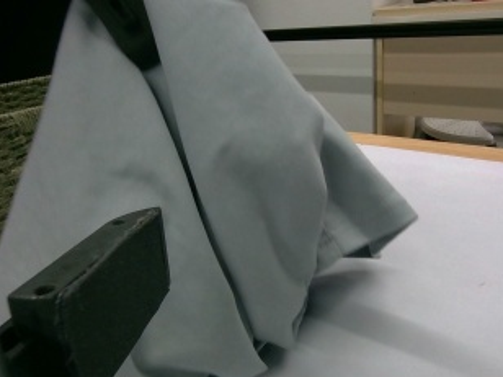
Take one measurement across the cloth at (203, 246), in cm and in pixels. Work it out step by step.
Real span ≈ 17.4 cm
Opposite edges: (48, 93), (294, 336)
Apparent span = √((294 − 48)² + (336 − 93)²) = 346 px
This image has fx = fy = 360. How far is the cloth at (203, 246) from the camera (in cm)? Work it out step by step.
Depth = focal length × real span ÷ apparent span = 360 × 17.4 ÷ 346 = 18.1 cm
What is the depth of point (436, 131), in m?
1.88
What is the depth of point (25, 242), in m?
0.17
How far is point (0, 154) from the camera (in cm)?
33.5
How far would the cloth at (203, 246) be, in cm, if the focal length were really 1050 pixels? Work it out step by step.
Depth = focal length × real span ÷ apparent span = 1050 × 17.4 ÷ 346 = 52.8 cm
